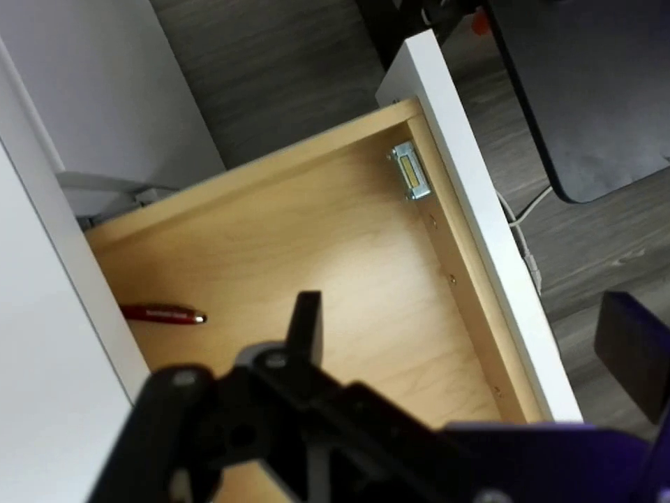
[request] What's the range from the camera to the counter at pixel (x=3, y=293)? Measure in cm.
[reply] roughly 26.3 cm
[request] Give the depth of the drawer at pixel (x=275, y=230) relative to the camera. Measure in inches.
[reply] roughly 16.4 in
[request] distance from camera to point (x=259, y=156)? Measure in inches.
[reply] roughly 42.6 in
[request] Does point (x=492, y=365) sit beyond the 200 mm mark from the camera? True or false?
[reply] true
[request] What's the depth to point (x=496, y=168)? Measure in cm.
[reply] roughly 111.4 cm
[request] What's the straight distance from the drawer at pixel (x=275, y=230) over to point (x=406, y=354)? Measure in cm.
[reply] roughly 15.1 cm
